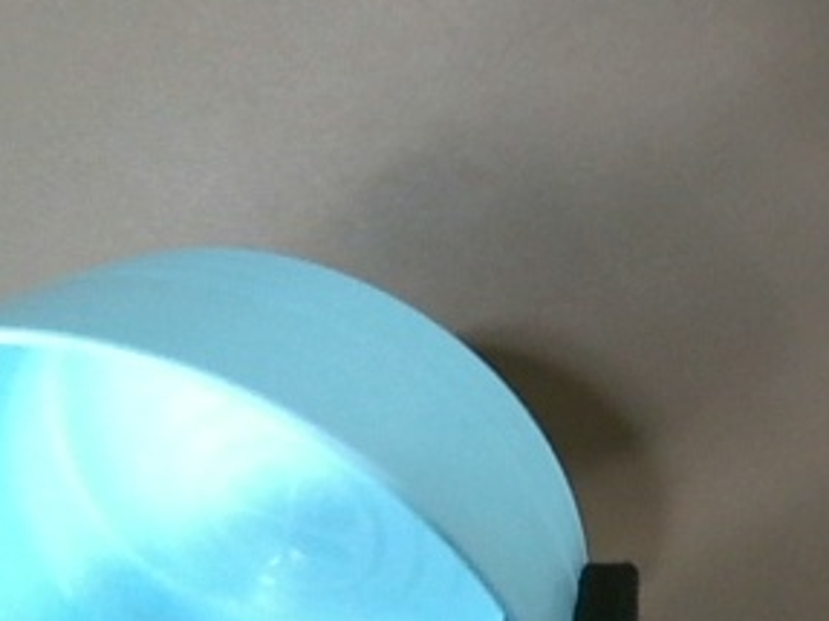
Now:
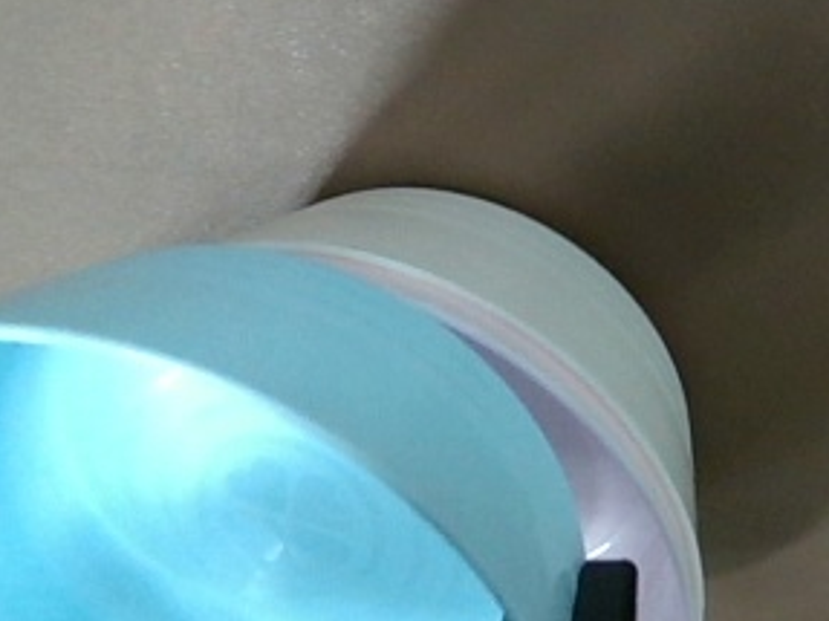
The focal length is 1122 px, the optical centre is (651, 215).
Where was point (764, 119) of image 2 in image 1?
[609, 365]
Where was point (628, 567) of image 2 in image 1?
on the gripper
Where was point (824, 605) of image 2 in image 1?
out of view
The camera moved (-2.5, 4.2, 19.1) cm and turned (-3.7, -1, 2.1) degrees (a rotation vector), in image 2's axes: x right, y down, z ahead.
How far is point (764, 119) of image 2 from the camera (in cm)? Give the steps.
In image 1: (609, 365)
Lens distortion: small
With the camera's turn undone = (609, 365) rotated by (3.7, 1, -2.1) degrees = (633, 293)
Parallax in y = 293 - 119 = 174 px
Pixels from centre = 293 - 215 = 78 px
Depth = (focal length * move down - pixels from centre * move ahead) / parallax = (1122 * 4.2 - 78 * 19.1) / 174 = (4712.4 - 1489.8) / 174 = 3222.6 / 174 = 18.5 cm
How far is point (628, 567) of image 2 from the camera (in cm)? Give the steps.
In image 1: it moves with the camera, so can't triangulate
Depth by eye ~ 15.4 cm
